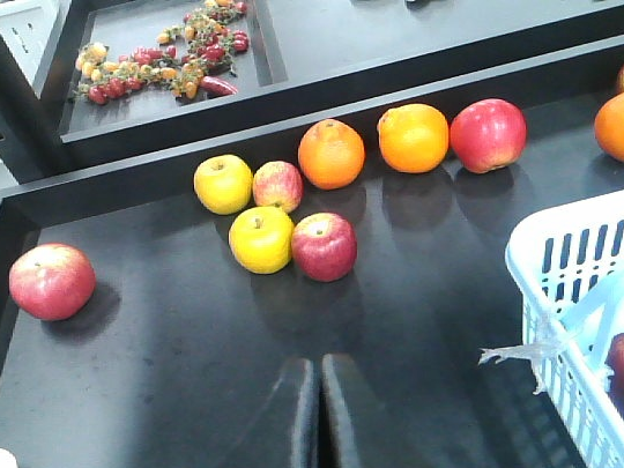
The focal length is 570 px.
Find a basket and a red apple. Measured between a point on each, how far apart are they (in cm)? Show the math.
Basket: pixel (574, 268), depth ≈ 53.7 cm
Red apple: pixel (53, 277), depth ≈ 66.5 cm
Offset in the image plane ≈ 54.5 cm
Depth offset = 66.5 - 53.7 = 12.8 cm
Straight-line distance = √(offset in the image plane² + depth offset²) = √(54.5² + 12.8²) = 56.0 cm
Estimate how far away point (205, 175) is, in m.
0.763
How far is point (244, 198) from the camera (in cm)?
76.9
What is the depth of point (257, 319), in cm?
66.0
